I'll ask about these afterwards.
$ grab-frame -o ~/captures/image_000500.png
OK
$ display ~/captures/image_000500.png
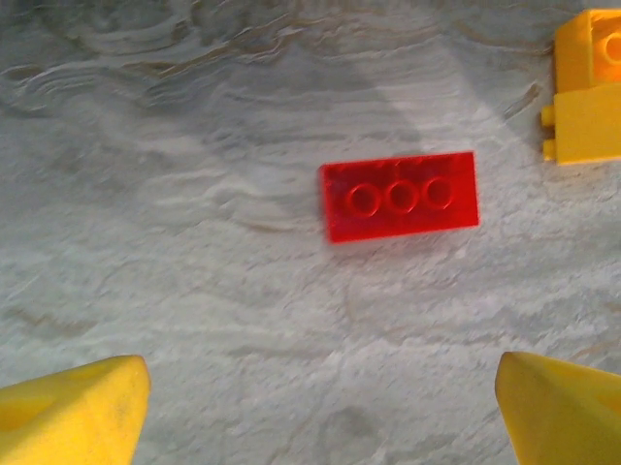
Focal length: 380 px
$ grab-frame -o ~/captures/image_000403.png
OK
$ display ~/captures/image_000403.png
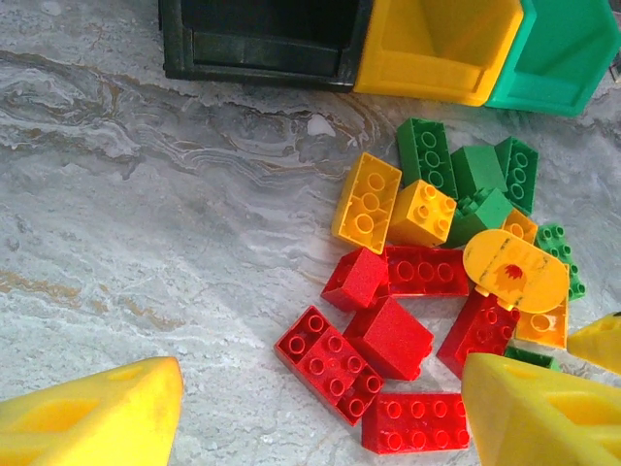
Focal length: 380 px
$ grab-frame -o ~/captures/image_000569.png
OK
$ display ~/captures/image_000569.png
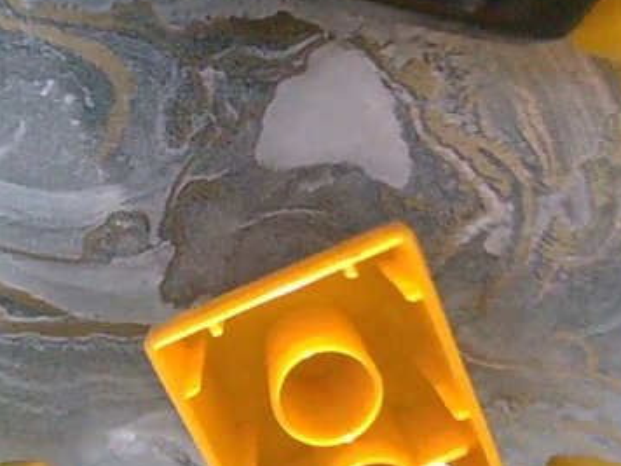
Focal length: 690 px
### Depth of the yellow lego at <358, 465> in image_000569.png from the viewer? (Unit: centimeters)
8.3 centimeters.

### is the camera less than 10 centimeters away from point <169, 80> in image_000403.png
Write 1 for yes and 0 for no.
0

